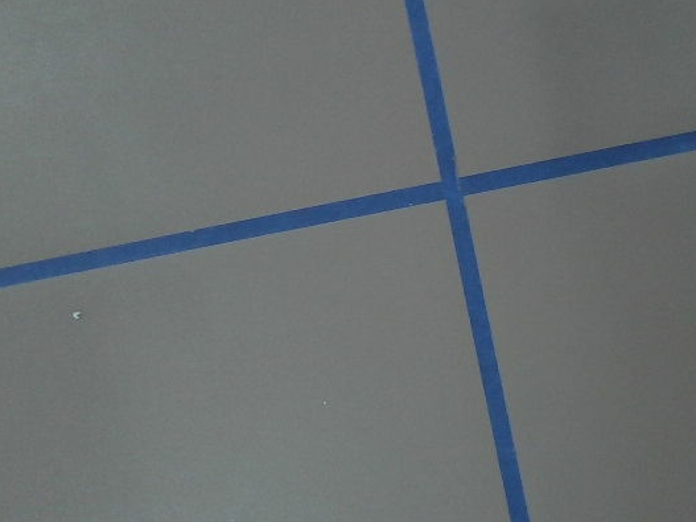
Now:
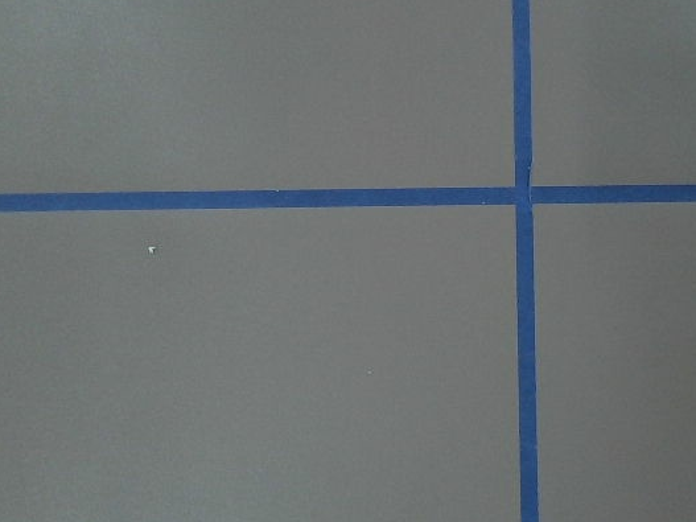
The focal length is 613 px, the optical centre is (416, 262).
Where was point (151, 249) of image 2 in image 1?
[75, 315]
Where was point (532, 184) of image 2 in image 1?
[459, 175]
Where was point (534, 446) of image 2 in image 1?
[510, 450]
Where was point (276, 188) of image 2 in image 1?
[190, 228]
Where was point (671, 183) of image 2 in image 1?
[609, 145]
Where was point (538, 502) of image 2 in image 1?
[525, 508]
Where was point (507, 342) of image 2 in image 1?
[463, 347]
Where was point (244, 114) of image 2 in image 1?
[142, 157]
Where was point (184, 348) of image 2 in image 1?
[128, 412]
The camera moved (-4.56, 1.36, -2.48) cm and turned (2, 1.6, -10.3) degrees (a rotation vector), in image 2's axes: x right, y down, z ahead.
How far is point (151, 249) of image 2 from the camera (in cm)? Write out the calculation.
In image 1: (75, 315)
Lens distortion: small
Corrected for the turn = (75, 315) rotated by (-2, -1.6, 10.3) degrees = (46, 273)
Shift in x = 46 - 151 = -105 px
Pixels from centre = 46 - 416 = -370 px
Depth = (focal length * move right - pixels from centre * move ahead) / shift = (613 * (-4.56) - (-370) * (-2.48)) / (-105) = (-2795.28 - 917.6) / (-105) = -3712.88 / (-105) = 35.4 cm
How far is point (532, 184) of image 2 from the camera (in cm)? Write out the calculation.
In image 1: (459, 175)
Lens distortion: small
Corrected for the turn = (459, 175) rotated by (-2, -1.6, 10.3) degrees = (455, 204)
Shift in x = 455 - 532 = -77 px
Pixels from centre = 455 - 416 = 39 px
Depth = (focal length * move right - pixels from centre * move ahead) / shift = (613 * (-4.56) - 39 * (-2.48)) / (-77) = (-2795.28 - (-96.72)) / (-77) = -2698.56 / (-77) = 35.0 cm
